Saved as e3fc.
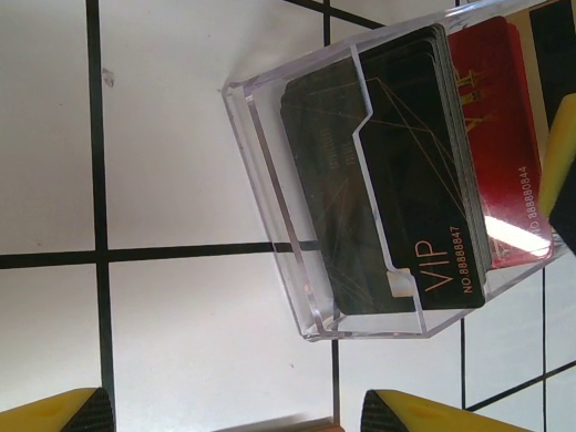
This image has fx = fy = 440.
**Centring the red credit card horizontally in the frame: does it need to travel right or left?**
left

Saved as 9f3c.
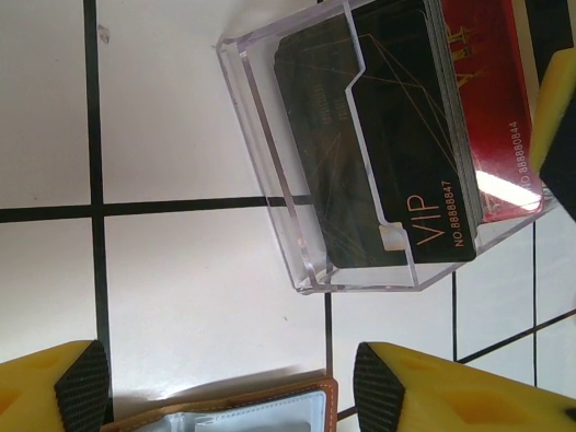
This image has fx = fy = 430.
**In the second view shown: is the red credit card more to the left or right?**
right

